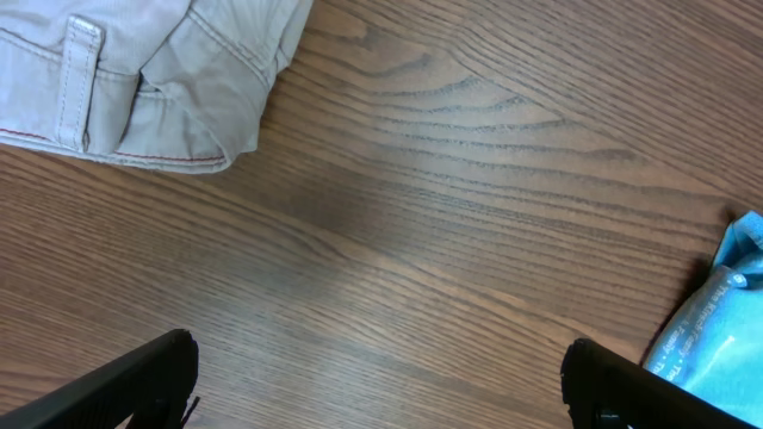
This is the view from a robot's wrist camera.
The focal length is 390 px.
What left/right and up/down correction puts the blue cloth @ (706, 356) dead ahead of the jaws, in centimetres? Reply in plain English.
For the TCP to aim directly at the blue cloth, the required in-plane correction is 22.3 cm right and 13.2 cm down.

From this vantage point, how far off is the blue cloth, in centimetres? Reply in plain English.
The blue cloth is at a depth of 26.4 cm.

